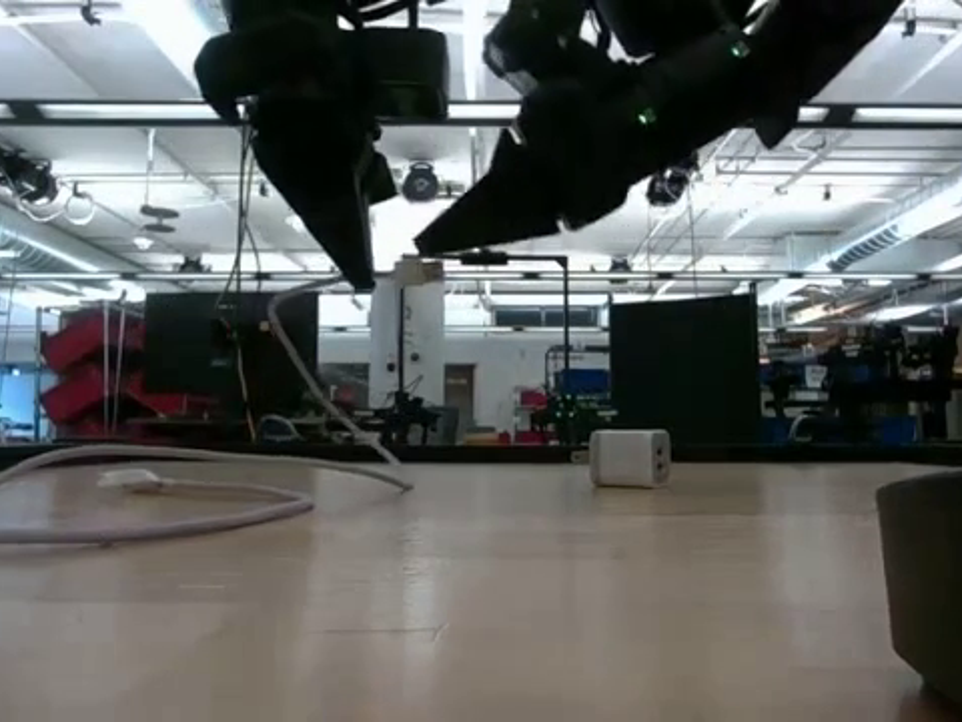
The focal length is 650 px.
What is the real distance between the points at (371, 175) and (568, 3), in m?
0.14
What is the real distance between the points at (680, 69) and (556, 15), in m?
0.07
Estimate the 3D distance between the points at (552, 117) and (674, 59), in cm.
11.1
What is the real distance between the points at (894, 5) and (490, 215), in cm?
23.8
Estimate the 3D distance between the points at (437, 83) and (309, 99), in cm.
6.8
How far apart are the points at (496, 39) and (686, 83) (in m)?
0.10
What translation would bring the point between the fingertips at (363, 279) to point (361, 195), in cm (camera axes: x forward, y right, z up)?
0.9, -0.3, 4.9
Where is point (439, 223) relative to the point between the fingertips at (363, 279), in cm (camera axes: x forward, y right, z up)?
-1.0, 4.3, 2.9
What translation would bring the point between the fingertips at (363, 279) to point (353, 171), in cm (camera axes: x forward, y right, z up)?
-1.7, -0.2, 5.5
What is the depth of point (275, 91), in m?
0.30
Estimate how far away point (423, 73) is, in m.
0.35
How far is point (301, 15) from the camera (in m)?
0.28
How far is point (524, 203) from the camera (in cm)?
34.8
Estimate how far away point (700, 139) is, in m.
0.35
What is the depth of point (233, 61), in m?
0.28
